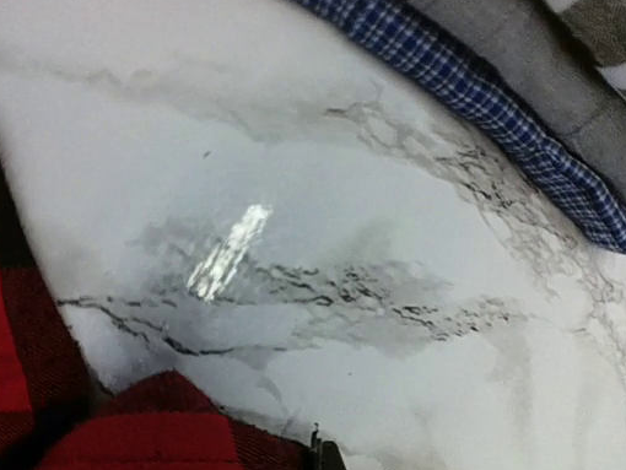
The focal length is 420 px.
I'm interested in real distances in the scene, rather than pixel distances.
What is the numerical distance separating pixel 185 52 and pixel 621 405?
23.3 cm

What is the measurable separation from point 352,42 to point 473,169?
0.06m

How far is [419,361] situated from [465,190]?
0.06 m

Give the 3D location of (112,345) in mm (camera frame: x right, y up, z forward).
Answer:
(-51, -28, 97)

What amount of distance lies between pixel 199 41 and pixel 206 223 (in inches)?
2.39

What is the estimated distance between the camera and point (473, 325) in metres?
0.13

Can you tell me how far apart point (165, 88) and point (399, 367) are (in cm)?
10.8

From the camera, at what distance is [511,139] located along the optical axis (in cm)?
13.6

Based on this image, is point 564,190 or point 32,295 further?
point 564,190

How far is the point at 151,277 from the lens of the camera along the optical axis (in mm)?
104

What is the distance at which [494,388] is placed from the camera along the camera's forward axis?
0.425ft

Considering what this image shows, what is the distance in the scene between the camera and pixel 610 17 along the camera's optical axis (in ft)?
0.27

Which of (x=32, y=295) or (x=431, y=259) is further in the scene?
(x=431, y=259)

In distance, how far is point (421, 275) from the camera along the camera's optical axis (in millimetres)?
129

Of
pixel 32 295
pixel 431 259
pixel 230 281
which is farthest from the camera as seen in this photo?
pixel 431 259

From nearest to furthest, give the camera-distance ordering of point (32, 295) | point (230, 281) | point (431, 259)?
point (32, 295), point (230, 281), point (431, 259)

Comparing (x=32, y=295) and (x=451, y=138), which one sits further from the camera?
(x=451, y=138)

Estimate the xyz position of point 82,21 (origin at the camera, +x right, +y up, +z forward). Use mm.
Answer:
(-74, 71, 112)

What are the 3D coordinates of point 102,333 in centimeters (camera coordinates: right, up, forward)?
(-5.4, -2.5, 9.7)

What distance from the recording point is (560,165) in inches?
5.19

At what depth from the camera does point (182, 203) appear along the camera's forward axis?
11.1 centimetres

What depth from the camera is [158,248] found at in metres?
0.11

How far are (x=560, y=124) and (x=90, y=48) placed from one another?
15.3 centimetres
